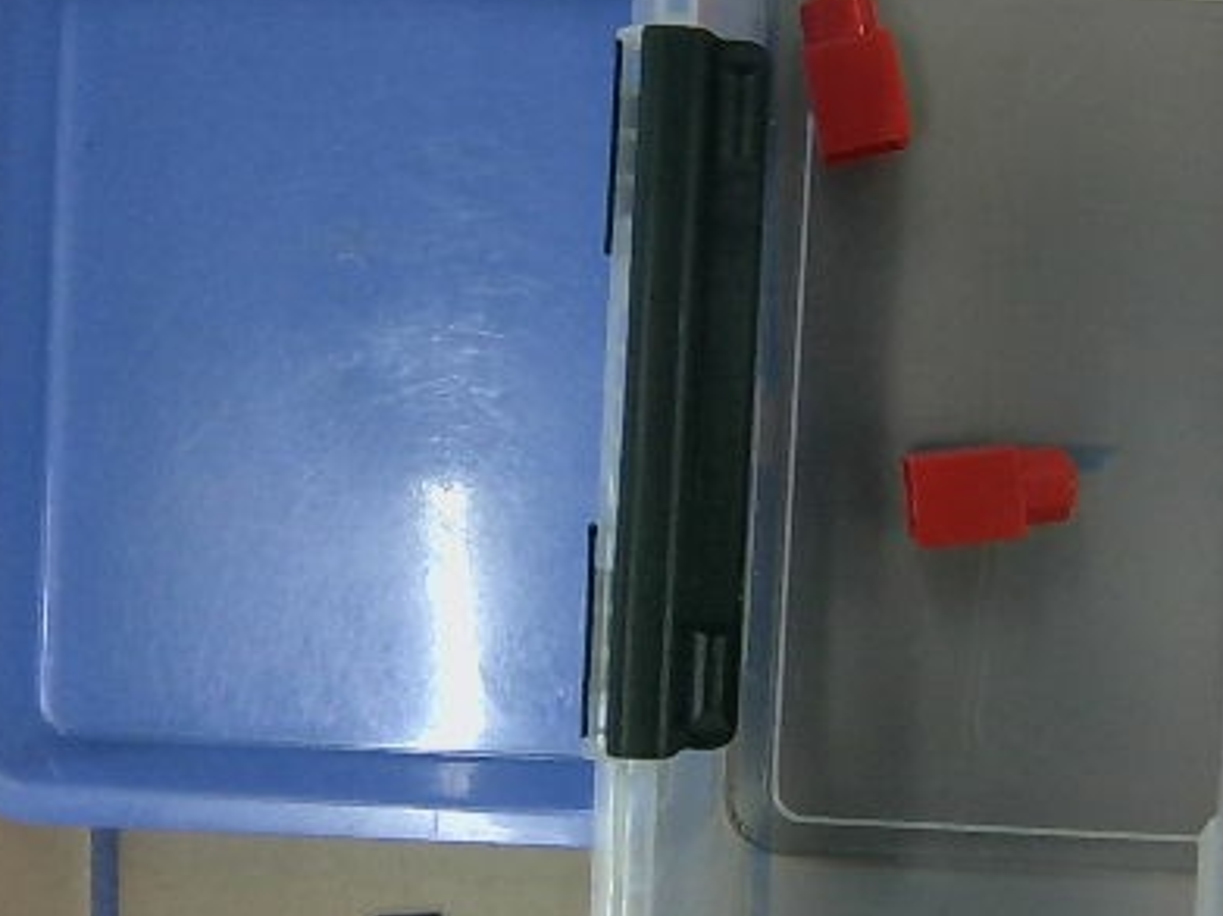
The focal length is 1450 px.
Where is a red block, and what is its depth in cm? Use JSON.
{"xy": [858, 101], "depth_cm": 48.9}
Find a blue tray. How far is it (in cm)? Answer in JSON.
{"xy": [273, 354], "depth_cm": 52.2}
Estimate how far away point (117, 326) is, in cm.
52.1
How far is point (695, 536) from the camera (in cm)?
35.7
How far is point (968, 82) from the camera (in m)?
0.521
